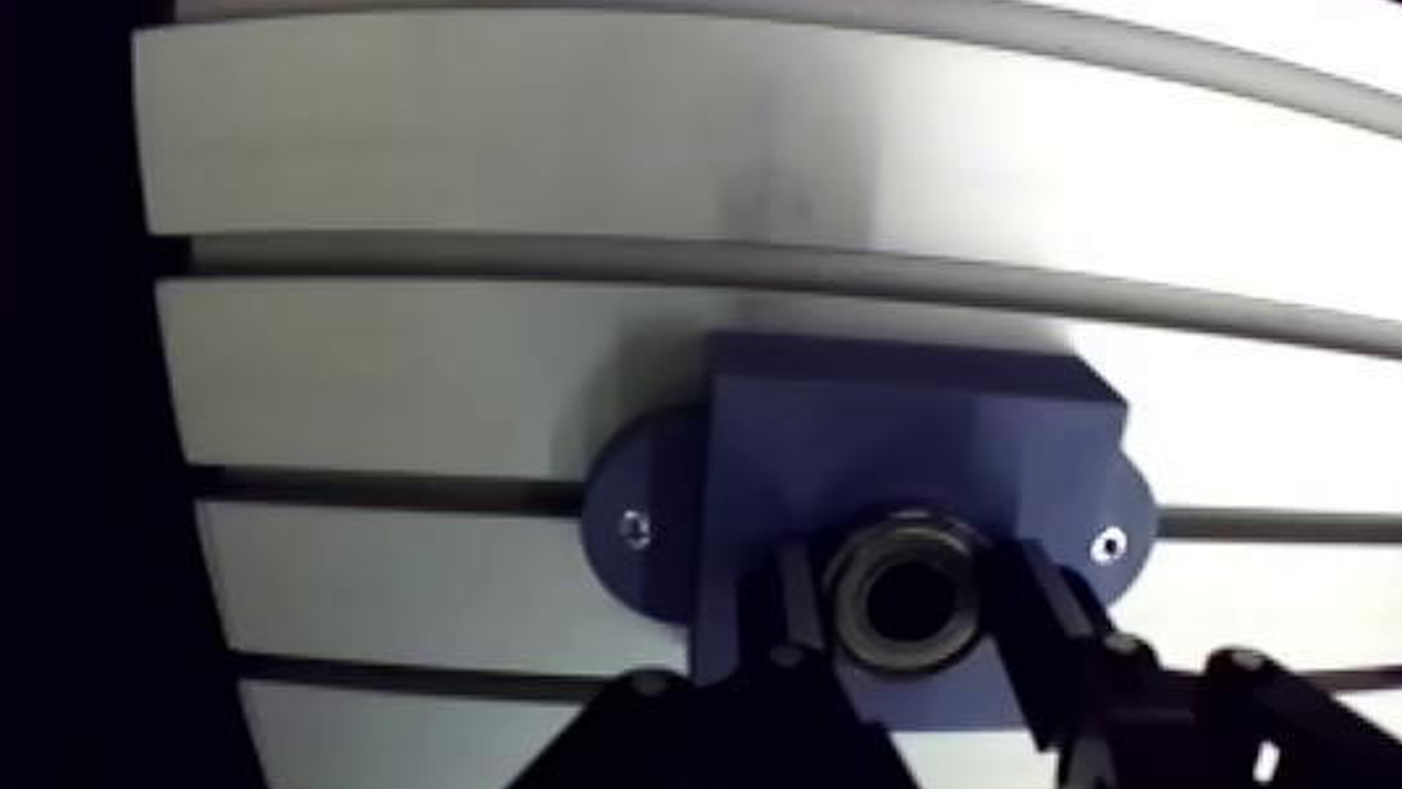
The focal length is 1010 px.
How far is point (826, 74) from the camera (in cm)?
16.5
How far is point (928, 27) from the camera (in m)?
0.17
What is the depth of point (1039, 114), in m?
0.17
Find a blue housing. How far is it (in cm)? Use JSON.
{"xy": [918, 420], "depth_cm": 17.1}
